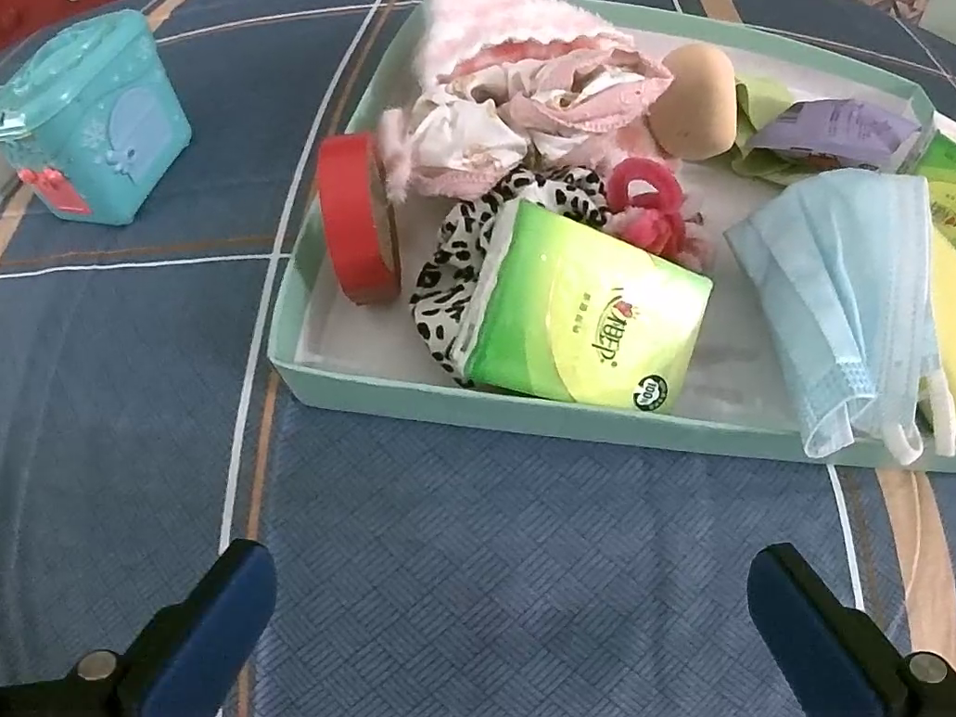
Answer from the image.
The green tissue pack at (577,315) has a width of 45 millimetres.
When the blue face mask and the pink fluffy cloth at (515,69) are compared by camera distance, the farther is the pink fluffy cloth.
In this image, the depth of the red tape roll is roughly 154 millimetres.
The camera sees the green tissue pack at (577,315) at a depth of 144 millimetres.
